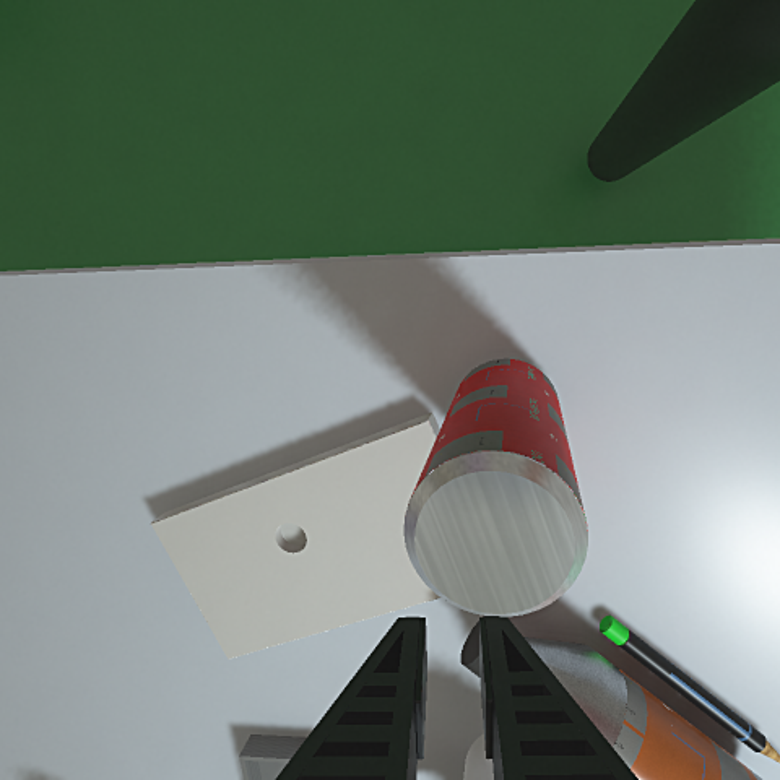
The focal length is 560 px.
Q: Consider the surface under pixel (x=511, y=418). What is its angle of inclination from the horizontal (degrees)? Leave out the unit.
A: 90
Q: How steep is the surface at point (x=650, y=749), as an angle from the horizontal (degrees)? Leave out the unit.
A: 47
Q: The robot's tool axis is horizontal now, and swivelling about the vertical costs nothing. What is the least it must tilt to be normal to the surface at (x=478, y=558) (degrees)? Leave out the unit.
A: 90
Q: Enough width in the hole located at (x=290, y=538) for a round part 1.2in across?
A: Nope
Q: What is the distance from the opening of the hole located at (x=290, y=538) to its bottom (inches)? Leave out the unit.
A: 0.3
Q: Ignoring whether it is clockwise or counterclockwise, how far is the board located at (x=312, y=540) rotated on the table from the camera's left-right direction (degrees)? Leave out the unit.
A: 25
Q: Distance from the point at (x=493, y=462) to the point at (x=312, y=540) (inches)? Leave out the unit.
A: 7.3
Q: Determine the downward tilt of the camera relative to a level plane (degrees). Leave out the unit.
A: 70
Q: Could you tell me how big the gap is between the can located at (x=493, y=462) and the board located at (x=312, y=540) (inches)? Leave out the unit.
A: 0.4
